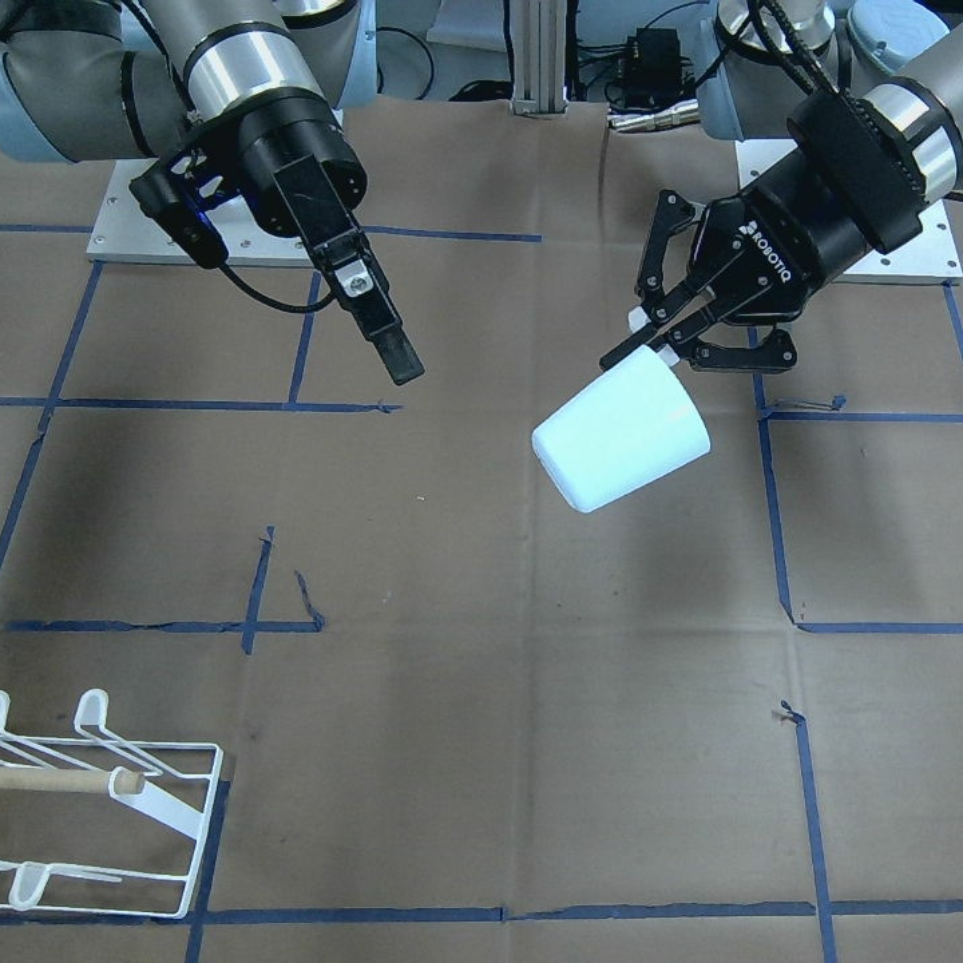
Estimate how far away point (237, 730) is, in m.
0.80
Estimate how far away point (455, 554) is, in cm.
88.4
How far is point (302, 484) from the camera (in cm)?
91.5
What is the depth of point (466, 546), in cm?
88.9
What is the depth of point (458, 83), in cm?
222.8
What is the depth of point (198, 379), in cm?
97.4
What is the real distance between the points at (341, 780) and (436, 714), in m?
0.09
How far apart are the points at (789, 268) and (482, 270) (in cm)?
58.7
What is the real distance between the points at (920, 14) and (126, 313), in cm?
89.2
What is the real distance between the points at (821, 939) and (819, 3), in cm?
82.5
